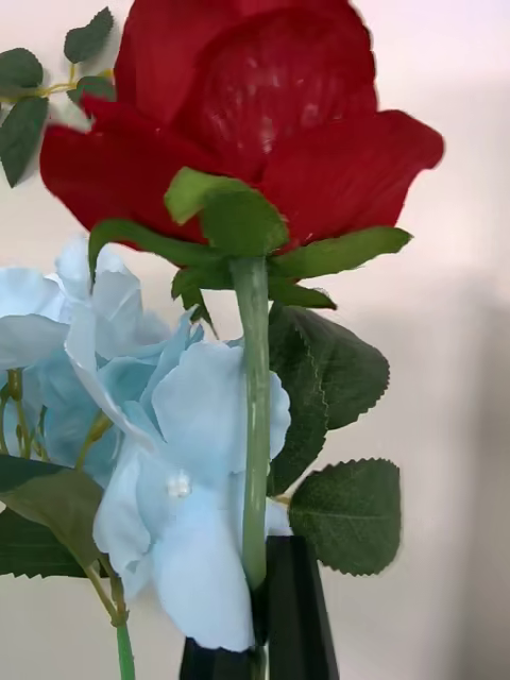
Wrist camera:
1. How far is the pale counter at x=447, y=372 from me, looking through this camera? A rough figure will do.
roughly 21 cm
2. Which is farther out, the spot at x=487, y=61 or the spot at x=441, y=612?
the spot at x=487, y=61
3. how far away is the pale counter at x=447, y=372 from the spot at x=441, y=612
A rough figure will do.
roughly 11 cm
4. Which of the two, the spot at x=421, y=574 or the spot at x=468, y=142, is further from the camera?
the spot at x=468, y=142
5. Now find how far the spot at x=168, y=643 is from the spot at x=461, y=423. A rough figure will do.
roughly 18 cm
